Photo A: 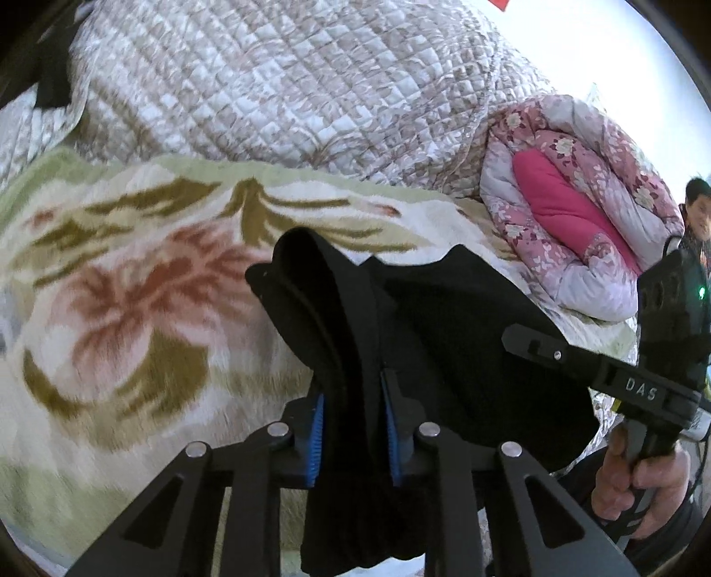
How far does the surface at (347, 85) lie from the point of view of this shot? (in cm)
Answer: 35.7 centimetres
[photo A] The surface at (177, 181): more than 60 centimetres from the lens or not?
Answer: no
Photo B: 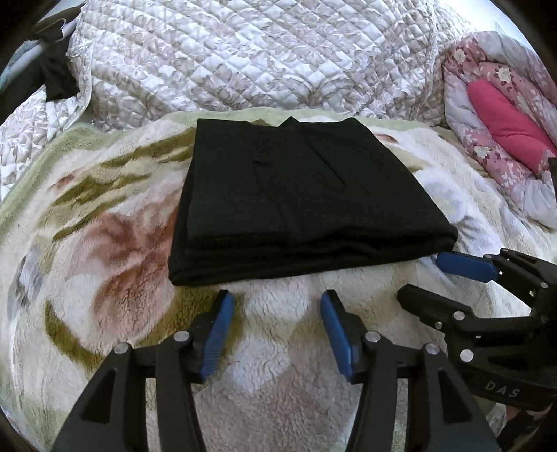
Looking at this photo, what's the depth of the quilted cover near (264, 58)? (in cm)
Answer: 29.2 centimetres
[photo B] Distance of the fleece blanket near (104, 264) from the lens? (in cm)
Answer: 13.8 centimetres
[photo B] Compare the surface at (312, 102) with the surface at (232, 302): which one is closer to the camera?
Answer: the surface at (232, 302)
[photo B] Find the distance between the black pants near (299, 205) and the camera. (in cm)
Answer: 12.5 centimetres
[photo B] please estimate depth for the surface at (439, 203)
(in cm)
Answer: 19.2 centimetres
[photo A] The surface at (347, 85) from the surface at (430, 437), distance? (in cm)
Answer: 50.6 centimetres
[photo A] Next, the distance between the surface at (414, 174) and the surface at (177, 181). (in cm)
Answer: 44.4 centimetres
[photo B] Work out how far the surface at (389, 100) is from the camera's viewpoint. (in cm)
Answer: 35.9 centimetres
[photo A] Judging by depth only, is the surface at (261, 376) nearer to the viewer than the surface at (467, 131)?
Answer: yes
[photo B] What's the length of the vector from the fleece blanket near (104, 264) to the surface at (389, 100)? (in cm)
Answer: 56.8 centimetres
